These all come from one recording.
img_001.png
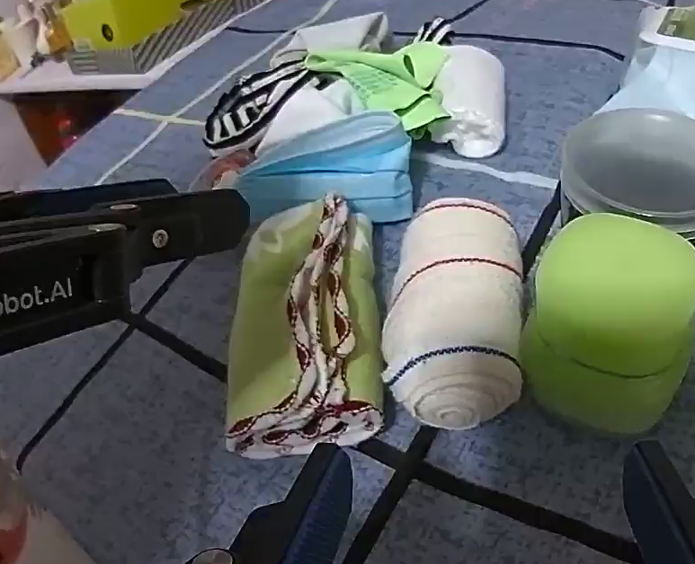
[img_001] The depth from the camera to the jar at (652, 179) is 15.4 cm.
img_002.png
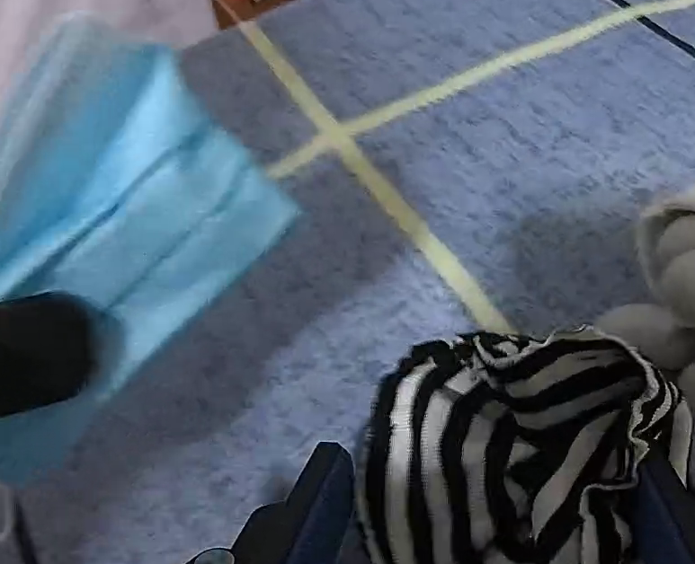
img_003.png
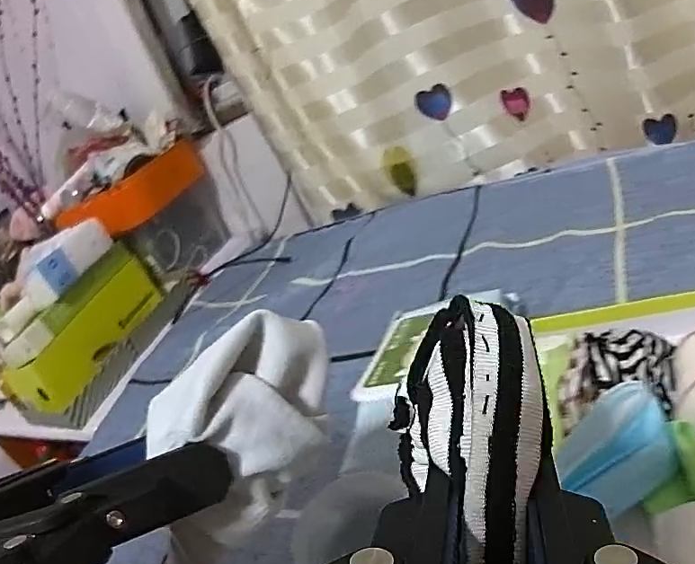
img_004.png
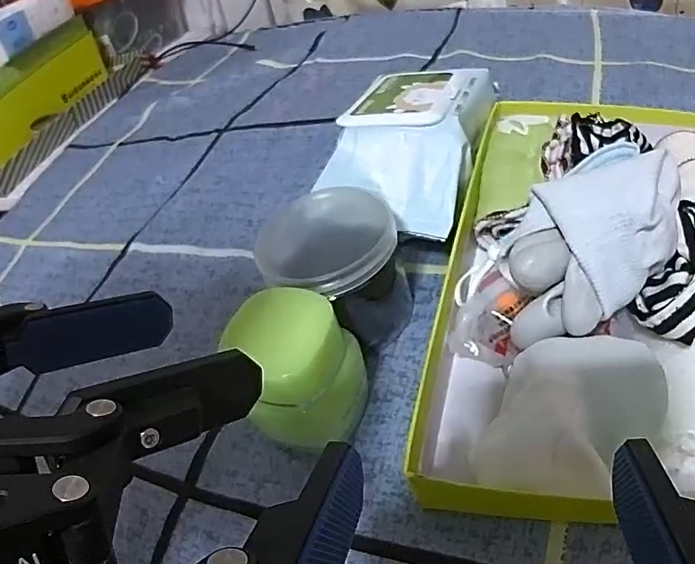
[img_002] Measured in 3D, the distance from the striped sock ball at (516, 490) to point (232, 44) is 19.6 cm.
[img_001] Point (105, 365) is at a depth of 22.9 cm.
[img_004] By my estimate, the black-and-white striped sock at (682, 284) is 17.4 cm from the camera.
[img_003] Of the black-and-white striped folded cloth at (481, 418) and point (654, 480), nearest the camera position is the black-and-white striped folded cloth at (481, 418).
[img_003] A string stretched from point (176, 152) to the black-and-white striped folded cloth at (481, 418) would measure 82.3 cm.
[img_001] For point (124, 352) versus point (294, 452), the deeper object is point (124, 352).
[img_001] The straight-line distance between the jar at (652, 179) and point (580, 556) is 11.8 cm.
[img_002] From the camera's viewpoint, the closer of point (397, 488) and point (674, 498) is point (674, 498).
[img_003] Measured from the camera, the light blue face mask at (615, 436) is 20.3 cm away.
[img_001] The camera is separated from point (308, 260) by 19.4 cm.
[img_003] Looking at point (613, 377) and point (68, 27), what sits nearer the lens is point (613, 377).
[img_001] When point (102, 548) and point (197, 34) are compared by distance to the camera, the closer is point (102, 548).
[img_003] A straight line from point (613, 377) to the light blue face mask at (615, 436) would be 5.7 cm long.
